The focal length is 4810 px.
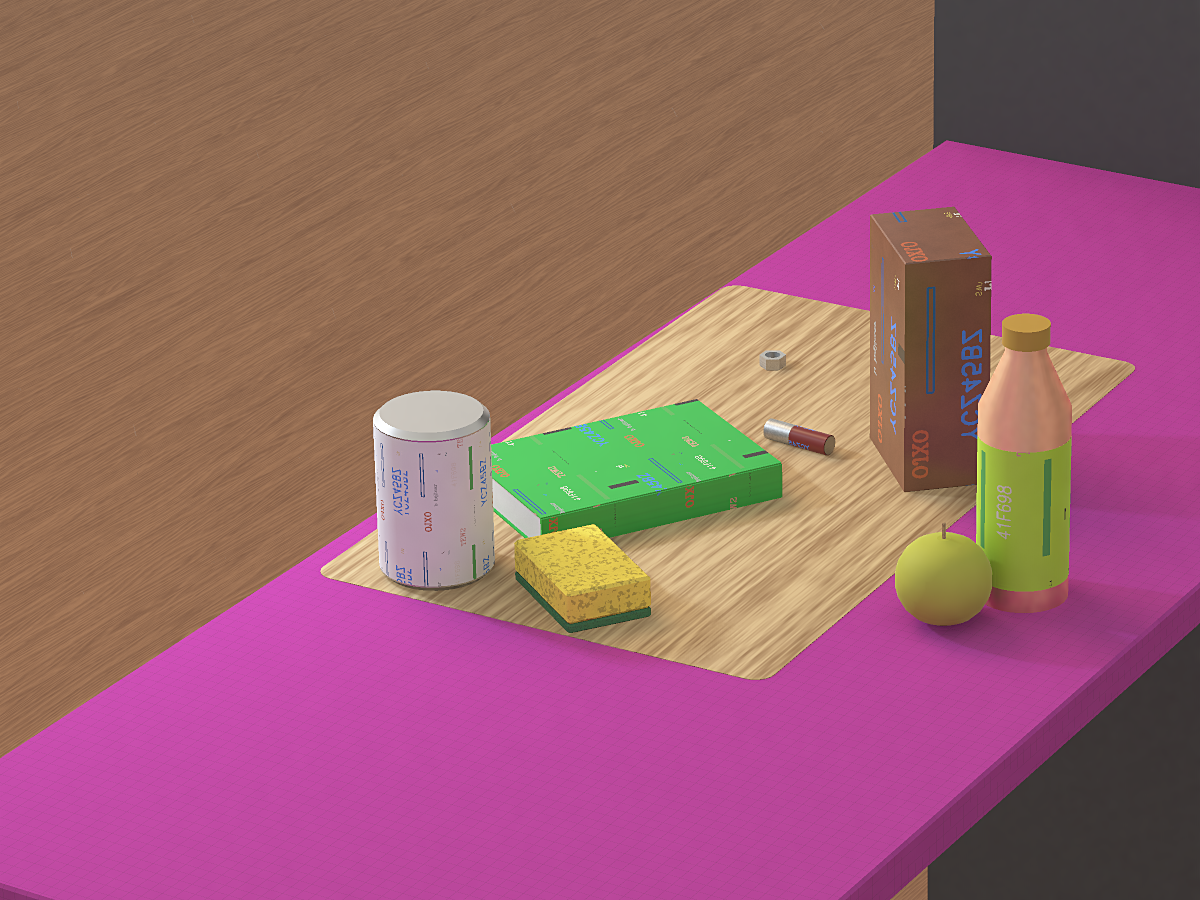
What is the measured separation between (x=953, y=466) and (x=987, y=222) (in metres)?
0.480

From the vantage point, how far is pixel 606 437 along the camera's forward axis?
3.204 meters

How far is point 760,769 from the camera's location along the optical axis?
2826 mm

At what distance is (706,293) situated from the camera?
17.996 feet

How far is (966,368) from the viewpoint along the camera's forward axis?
123.86 inches

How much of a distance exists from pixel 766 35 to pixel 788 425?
3093 millimetres

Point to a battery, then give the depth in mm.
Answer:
[799, 437], 3234 mm

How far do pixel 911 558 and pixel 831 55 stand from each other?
329.2 centimetres

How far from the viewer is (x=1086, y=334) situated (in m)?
3.413

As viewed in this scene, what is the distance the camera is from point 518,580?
10.037 ft

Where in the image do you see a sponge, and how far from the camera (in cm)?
[582, 578], 300.1 cm

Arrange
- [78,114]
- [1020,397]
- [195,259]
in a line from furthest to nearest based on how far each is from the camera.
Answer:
[78,114]
[195,259]
[1020,397]

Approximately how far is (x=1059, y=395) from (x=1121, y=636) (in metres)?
0.155

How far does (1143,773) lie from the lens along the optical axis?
389.5cm

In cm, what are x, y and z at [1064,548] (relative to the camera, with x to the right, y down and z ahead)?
(29.0, 6.2, 300.4)

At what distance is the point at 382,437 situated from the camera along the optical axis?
3.023m

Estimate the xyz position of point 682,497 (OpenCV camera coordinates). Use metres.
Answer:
(0.054, 0.031, 3.135)

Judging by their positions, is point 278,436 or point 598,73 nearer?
point 278,436

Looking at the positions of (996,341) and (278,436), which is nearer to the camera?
(996,341)
